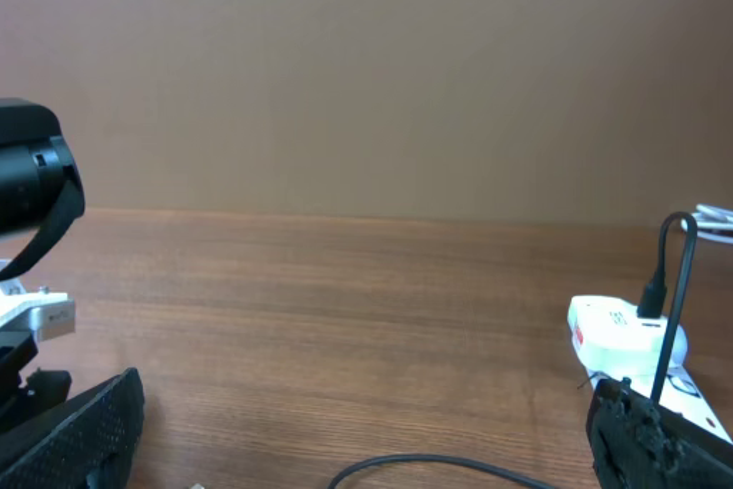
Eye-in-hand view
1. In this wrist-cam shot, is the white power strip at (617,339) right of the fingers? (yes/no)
yes
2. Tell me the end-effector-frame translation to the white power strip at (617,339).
right: 17.2 cm / down: 12.9 cm / forward: 18.7 cm
